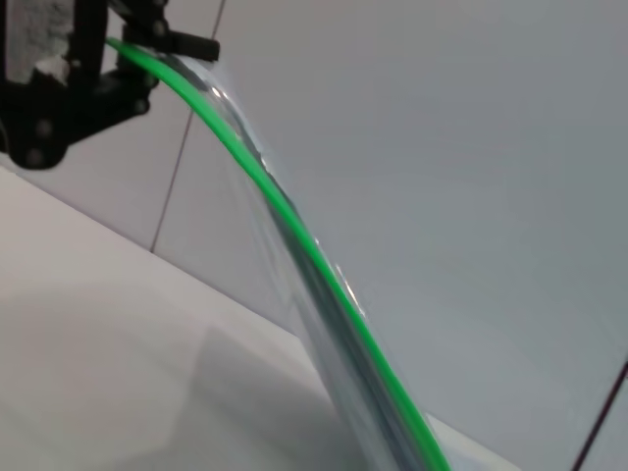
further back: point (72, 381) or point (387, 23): point (387, 23)
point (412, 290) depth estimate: 43.6 cm
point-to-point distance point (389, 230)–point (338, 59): 13.9 cm
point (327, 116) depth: 46.9 cm
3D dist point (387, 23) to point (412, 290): 19.7 cm
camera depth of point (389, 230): 44.4 cm
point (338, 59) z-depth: 46.1 cm
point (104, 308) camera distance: 44.4 cm
